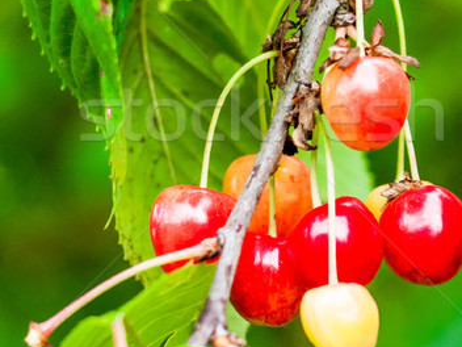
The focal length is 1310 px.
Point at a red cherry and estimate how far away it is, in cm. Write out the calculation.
Position in the image: (425, 234)
Endpoints: (424, 283), (428, 185)
Size in the image = sqrt((428 - 424)^2 + (283 - 185)^2) = 98 px
True size ≈ 2.0 cm
Distance = focal length * true size / size in the image = 1310 * 2.0 / 98 = 26.7 cm
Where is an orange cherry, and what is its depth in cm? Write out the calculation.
Position in the image: (284, 192)
Endpoints: (226, 171), (311, 208)
Size in the image = sqrt((311 - 226)^2 + (208 - 171)^2) = 93 px
True size ≈ 2.0 cm
Distance = focal length * true size / size in the image = 1310 * 2.0 / 93 = 28.2 cm
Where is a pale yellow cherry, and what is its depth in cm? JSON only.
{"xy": [340, 321], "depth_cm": 24.7}
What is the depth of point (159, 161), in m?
0.345
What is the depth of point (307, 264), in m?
0.263
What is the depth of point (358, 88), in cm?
25.7
